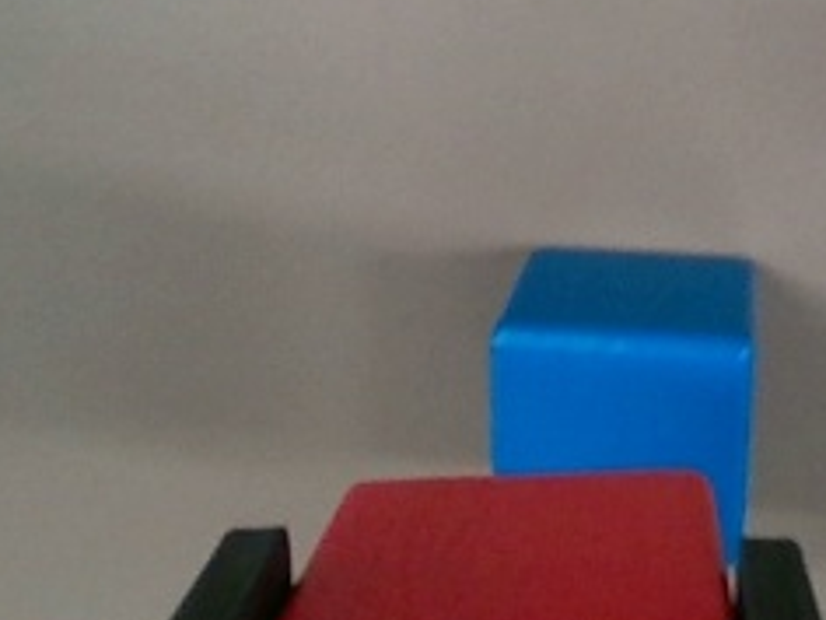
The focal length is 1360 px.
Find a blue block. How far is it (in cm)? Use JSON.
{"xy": [621, 348], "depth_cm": 25.5}
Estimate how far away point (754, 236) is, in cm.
29.4
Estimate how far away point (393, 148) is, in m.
0.298
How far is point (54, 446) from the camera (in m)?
0.324
